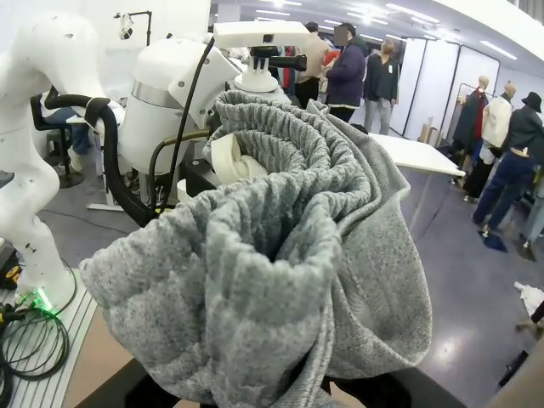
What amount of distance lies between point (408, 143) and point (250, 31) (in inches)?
88.68

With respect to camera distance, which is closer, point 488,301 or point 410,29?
point 488,301

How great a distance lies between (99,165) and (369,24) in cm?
556.9

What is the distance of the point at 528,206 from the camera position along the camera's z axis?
11.329 ft

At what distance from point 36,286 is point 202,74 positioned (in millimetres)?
781

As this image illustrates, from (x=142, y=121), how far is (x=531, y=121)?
3298mm

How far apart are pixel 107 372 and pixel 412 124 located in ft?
18.78

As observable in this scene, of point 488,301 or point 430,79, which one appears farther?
point 430,79

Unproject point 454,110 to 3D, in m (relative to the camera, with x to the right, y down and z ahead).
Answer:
(2.848, -1.612, 4.057)

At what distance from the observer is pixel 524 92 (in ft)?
12.98

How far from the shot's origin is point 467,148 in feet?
10.93

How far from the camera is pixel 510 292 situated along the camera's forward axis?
198.4cm

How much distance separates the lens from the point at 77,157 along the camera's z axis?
8.542 ft

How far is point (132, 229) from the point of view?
2.21 meters

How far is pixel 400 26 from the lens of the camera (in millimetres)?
4888

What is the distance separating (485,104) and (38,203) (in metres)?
4.15

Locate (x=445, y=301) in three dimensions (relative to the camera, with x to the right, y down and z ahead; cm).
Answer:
(124.4, 63.3, 191.0)

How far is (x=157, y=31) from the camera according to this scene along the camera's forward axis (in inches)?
117.39

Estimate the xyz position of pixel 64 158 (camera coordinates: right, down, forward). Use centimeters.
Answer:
(-210.5, -55.2, 259.2)

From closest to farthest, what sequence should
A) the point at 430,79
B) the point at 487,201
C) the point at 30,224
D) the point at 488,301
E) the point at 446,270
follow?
the point at 30,224
the point at 488,301
the point at 446,270
the point at 487,201
the point at 430,79

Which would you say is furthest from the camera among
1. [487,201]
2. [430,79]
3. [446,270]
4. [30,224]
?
[430,79]

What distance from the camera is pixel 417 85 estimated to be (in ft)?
15.88

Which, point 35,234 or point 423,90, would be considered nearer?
point 35,234
